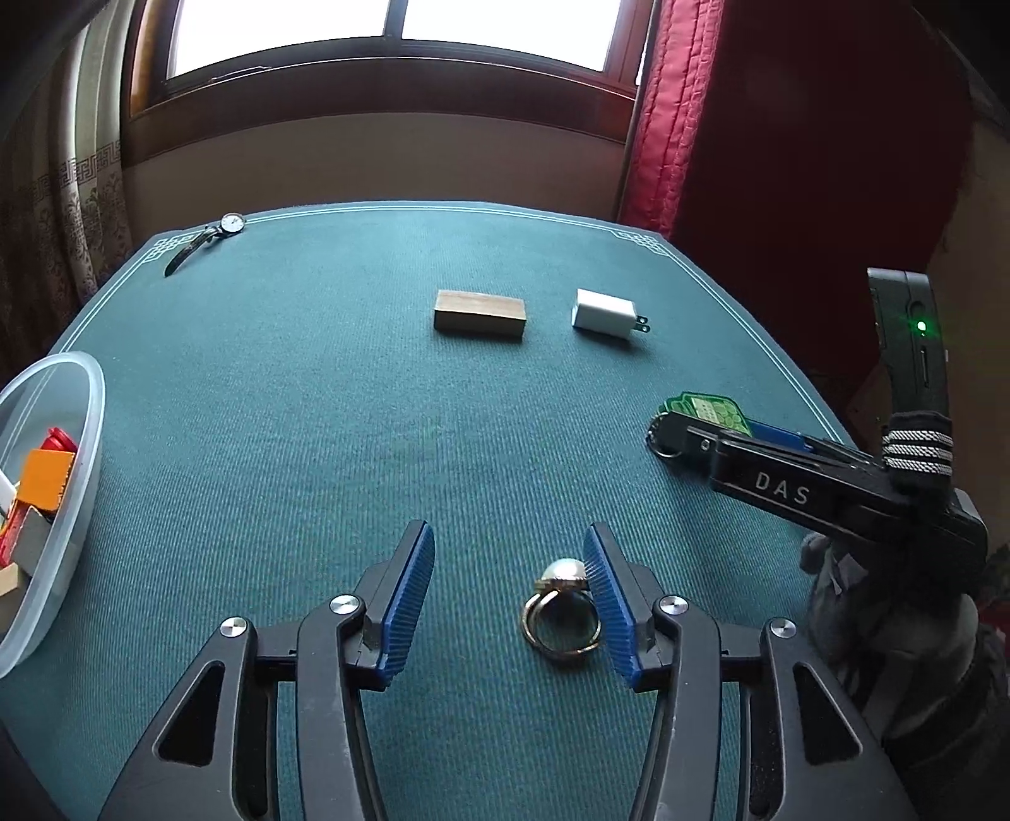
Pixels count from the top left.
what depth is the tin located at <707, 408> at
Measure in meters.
0.205 m
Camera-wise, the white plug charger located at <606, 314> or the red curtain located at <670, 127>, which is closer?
the white plug charger
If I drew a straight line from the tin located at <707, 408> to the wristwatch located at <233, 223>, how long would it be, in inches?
19.6 in
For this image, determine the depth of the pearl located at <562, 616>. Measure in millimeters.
135 mm
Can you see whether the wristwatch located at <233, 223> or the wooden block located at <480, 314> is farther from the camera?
the wristwatch
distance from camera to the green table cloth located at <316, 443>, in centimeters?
16.8 cm
